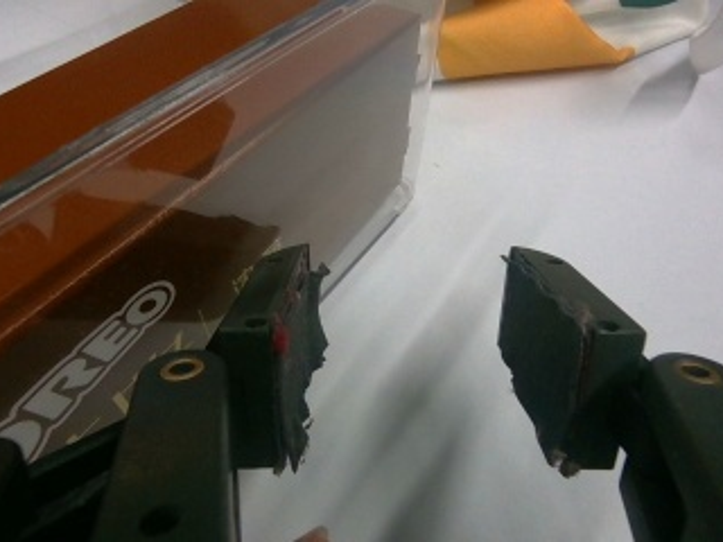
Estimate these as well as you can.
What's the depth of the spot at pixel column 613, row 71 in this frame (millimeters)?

~219 mm

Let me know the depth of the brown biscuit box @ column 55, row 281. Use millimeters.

~64 mm

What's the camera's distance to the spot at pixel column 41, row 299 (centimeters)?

~6.3 cm

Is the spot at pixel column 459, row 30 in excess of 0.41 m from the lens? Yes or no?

no

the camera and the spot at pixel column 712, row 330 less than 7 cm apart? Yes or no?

no

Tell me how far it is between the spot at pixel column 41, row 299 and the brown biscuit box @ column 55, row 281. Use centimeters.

~0.3 cm

